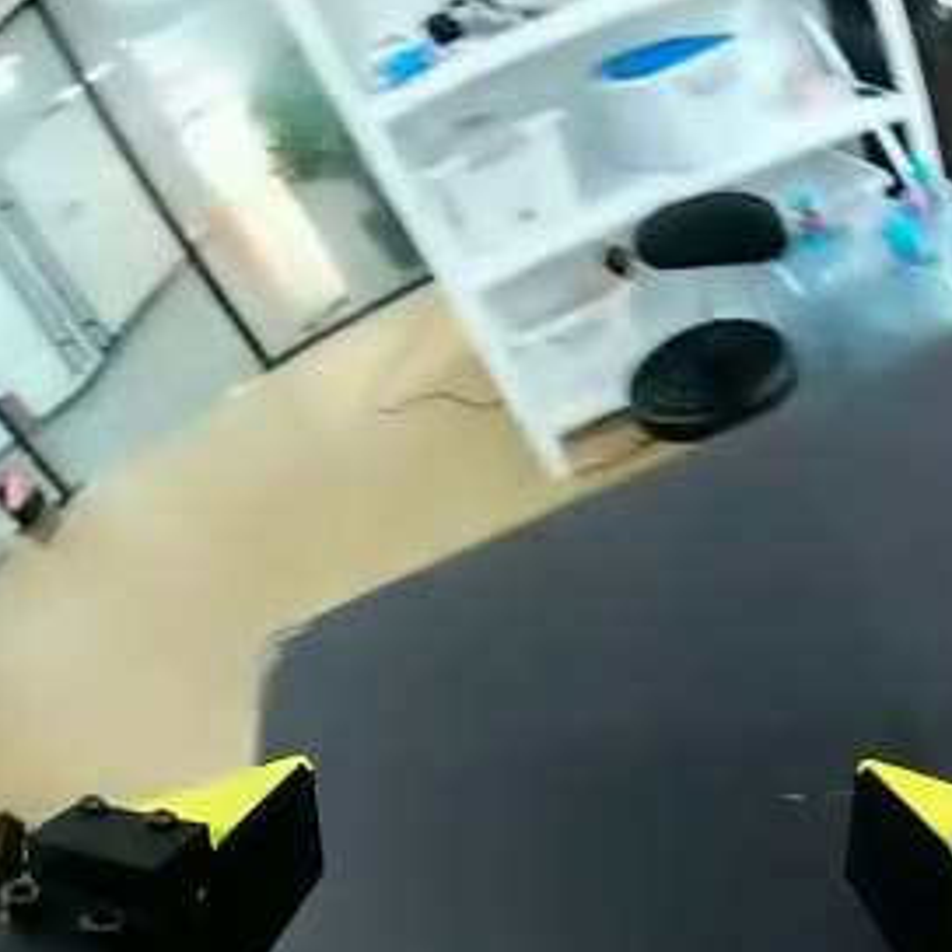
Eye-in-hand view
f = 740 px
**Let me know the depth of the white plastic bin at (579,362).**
approx. 164.2 cm

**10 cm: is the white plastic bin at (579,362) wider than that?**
yep

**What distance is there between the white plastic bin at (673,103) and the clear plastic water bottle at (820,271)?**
approx. 44.0 cm

